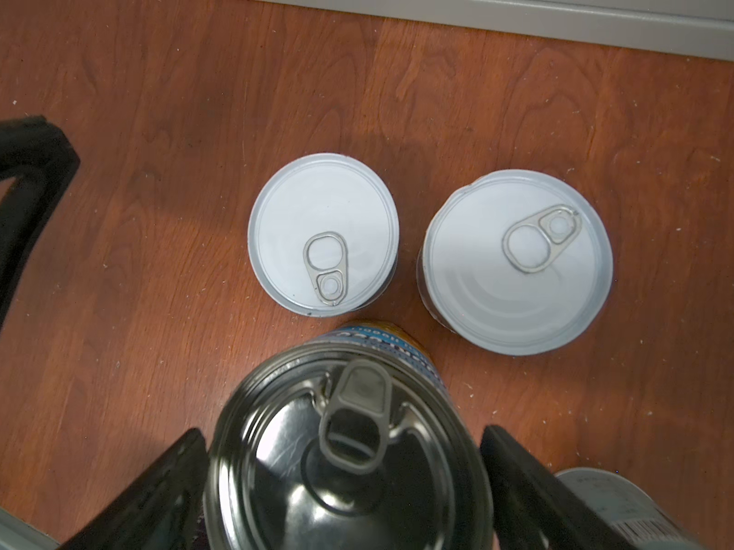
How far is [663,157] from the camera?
19.3 centimetres

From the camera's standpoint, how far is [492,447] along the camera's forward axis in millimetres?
93

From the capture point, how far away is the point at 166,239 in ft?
0.739

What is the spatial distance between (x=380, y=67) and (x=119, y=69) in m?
0.222

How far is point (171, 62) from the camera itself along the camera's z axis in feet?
0.777

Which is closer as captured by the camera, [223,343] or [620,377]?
[620,377]

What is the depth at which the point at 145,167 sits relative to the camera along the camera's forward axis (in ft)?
0.762

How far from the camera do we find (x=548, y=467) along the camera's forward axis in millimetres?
187

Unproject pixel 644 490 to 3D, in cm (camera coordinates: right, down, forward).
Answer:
(14.9, 10.9, 18.2)

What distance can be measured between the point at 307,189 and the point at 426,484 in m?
0.122

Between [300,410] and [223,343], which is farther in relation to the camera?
[223,343]

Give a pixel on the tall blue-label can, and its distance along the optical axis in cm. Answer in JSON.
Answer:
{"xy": [350, 457], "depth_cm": 9.3}

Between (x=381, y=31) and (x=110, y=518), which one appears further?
(x=381, y=31)

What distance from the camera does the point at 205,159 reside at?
22.7 centimetres

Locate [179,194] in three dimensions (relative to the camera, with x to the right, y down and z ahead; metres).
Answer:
(-0.146, -0.058, 0.227)

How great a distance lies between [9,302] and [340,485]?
11.3cm

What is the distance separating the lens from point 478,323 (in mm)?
138
